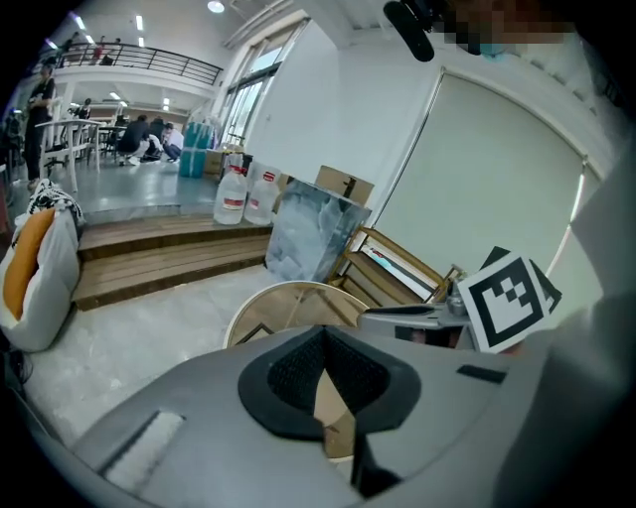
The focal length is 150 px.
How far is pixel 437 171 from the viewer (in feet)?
3.429

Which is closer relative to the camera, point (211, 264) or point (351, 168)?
point (211, 264)

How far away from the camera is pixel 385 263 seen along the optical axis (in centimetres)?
148.1

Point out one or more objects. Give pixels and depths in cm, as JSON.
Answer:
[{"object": "table", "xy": [289, 293], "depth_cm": 62.8}]

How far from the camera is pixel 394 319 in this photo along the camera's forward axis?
0.478 ft

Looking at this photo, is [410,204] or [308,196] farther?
[410,204]

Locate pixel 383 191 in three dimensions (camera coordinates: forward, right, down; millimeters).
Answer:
(1173, 527, -547)

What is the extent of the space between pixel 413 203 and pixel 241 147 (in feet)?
10.065

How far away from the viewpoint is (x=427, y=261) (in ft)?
4.097

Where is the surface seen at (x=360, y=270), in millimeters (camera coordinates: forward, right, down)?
(1016, 270, 100)

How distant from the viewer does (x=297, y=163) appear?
5.292ft

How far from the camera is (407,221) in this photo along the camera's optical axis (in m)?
1.295

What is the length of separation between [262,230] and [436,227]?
68.45 inches

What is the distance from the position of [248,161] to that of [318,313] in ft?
5.943

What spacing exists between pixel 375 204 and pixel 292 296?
1029 mm

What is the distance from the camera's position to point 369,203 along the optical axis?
1240 mm

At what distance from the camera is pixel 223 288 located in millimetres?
947
